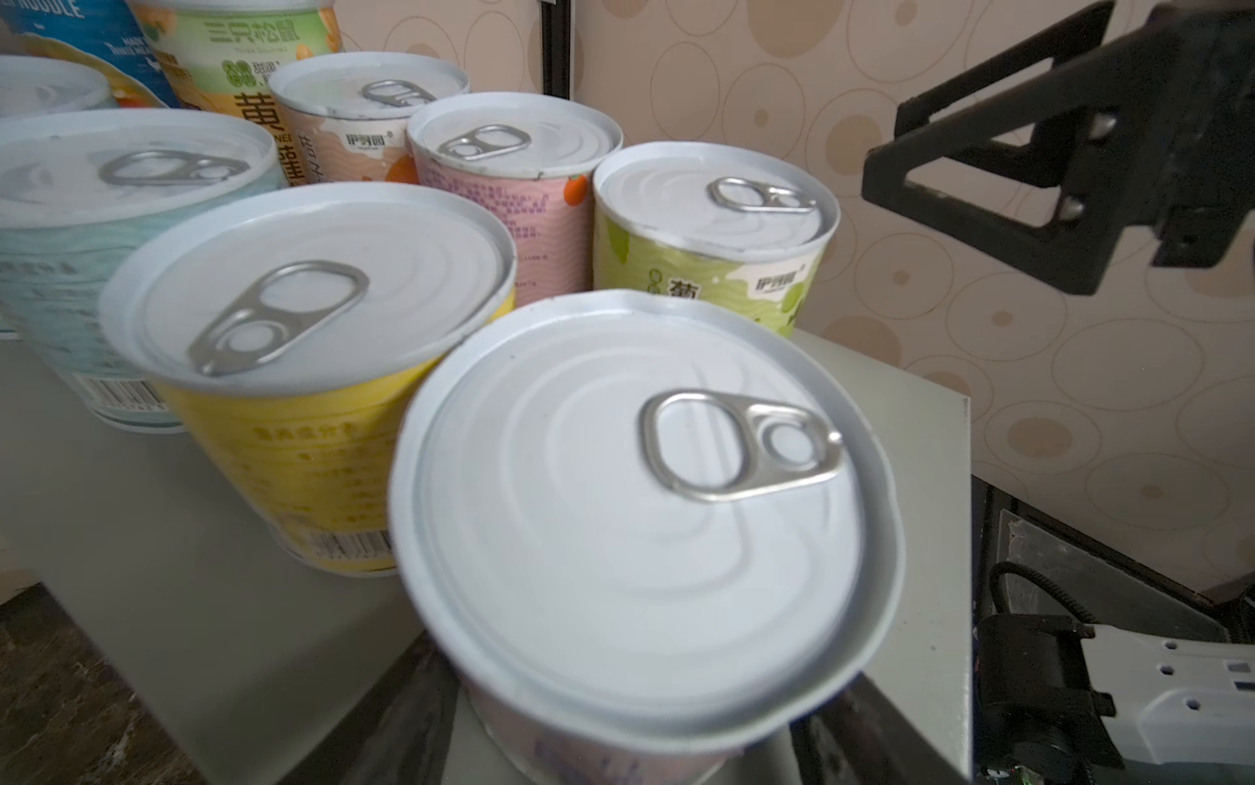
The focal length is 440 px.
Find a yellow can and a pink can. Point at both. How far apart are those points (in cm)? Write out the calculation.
Yellow can: pixel (289, 312), depth: about 8.3 cm
Pink can: pixel (512, 151), depth: about 14.8 cm
Offset across the image: about 6.7 cm
Depth offset = 14.8 - 8.3 = 6.5 cm
Total distance = sqrt(offset across the image^2 + depth offset^2) = sqrt(6.7^2 + 6.5^2) = 9.3 cm
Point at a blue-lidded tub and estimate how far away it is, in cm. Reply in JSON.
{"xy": [106, 175], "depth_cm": 11.4}
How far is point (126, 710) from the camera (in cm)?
36.4
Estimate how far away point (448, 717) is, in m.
0.086
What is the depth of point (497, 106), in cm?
17.6
